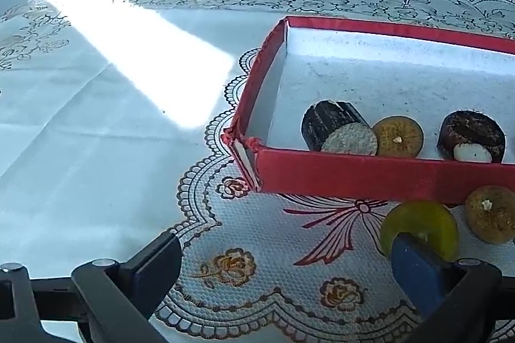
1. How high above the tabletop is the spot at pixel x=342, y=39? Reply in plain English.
It's 0.7 in up.
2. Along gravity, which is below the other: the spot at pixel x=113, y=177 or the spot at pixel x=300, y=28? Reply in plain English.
The spot at pixel x=113, y=177 is lower.
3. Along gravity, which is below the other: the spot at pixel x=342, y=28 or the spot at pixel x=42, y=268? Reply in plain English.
It's the spot at pixel x=42, y=268.
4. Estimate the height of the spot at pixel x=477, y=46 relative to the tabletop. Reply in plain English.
It's 1.0 in up.
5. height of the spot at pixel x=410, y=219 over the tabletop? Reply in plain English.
It's 0.9 in up.
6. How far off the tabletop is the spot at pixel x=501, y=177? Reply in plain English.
Its height is 1.0 in.
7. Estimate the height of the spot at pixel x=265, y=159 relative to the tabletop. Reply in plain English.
It's 1.1 in up.
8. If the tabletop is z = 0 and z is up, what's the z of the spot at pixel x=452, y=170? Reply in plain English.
Its height is 1.1 in.
